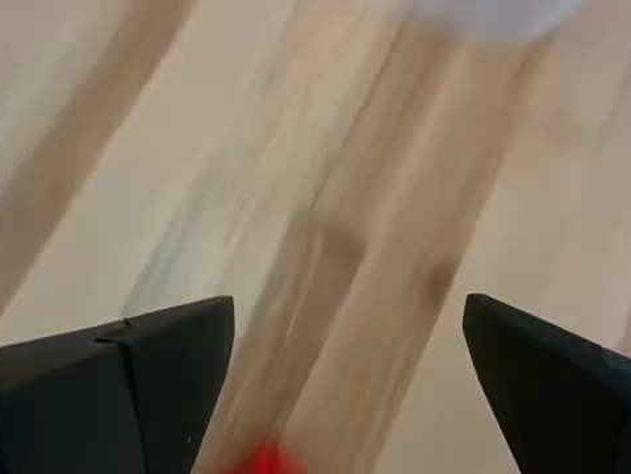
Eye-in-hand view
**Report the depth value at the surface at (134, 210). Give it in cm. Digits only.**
20.1

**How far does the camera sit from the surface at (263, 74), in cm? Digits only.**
22.1

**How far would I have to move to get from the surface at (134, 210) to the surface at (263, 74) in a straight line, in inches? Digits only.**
3.7

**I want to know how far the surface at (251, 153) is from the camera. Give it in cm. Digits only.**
21.2

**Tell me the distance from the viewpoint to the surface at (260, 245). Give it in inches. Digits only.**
8.0

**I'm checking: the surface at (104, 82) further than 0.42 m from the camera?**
No.

